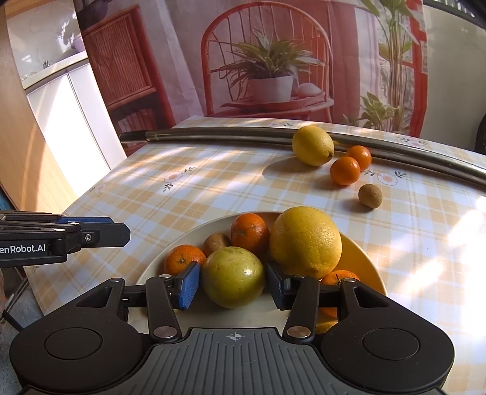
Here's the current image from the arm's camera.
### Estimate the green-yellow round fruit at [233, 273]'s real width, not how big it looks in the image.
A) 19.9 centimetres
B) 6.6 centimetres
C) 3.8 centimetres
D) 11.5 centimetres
C

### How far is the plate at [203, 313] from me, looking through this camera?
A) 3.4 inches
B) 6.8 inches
B

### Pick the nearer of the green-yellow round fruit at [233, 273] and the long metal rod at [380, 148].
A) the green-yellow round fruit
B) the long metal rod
A

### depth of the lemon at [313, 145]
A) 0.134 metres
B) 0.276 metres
B

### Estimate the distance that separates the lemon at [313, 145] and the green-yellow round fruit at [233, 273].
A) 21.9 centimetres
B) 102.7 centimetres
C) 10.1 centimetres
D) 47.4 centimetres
A

